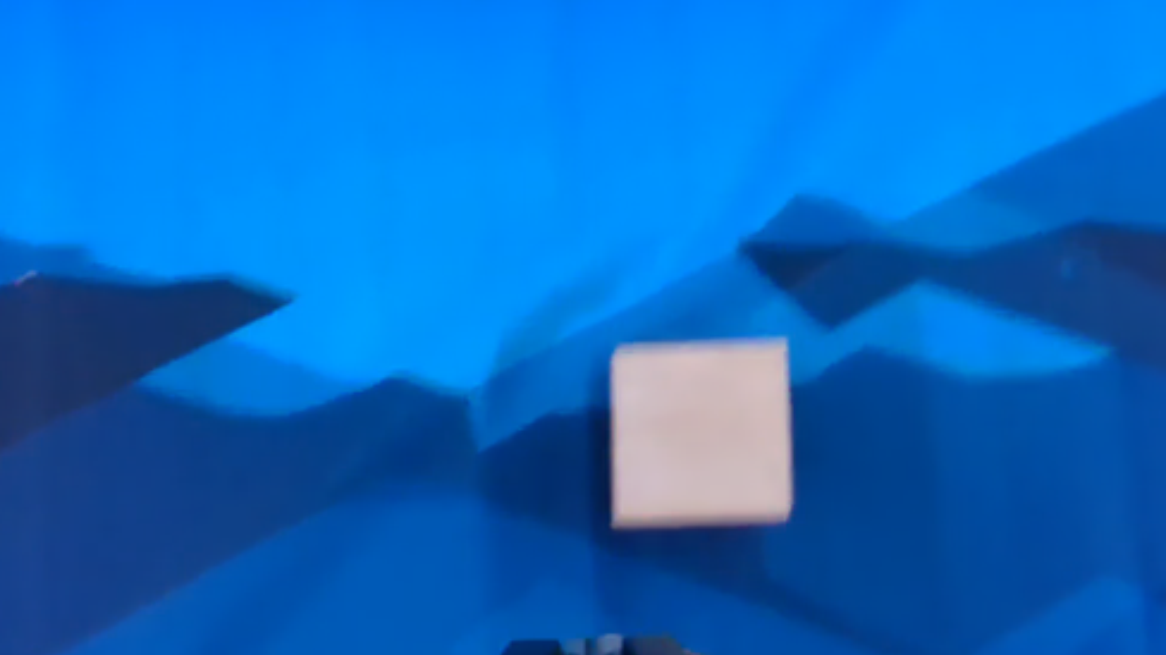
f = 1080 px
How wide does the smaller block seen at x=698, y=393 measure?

61mm

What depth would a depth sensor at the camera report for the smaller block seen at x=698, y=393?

375mm

